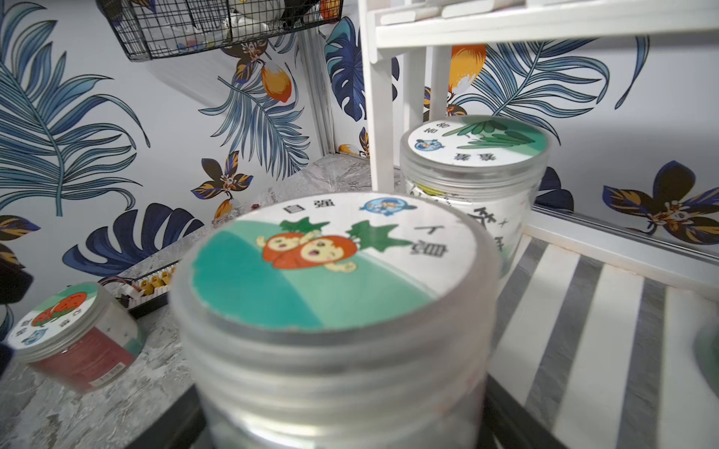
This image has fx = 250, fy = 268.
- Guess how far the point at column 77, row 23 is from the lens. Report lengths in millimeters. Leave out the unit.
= 355
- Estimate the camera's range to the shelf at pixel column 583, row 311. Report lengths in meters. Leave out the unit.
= 0.154
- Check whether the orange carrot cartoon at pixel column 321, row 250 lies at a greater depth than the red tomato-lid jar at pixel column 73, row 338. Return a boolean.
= False
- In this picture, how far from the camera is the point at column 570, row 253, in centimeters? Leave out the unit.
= 18.7
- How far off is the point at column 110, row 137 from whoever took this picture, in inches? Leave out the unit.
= 16.5
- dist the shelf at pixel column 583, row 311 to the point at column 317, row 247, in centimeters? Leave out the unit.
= 18.2
